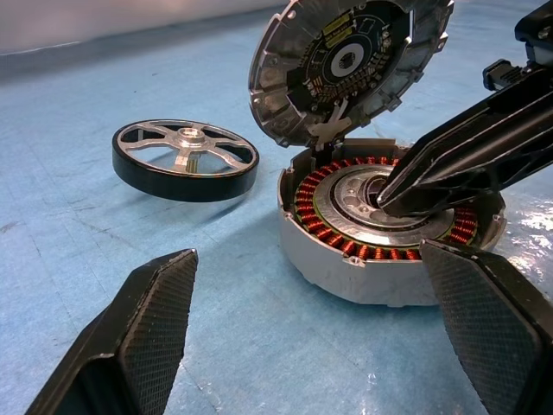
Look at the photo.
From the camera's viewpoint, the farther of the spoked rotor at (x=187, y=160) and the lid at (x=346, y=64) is the spoked rotor.
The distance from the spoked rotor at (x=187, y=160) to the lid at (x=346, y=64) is 93 mm.
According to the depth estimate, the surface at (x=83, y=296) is 145 mm from the camera.
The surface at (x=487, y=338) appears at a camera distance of 72 mm.
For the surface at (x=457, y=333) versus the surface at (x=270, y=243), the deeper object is the surface at (x=270, y=243).
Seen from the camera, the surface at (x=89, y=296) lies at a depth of 145 mm.
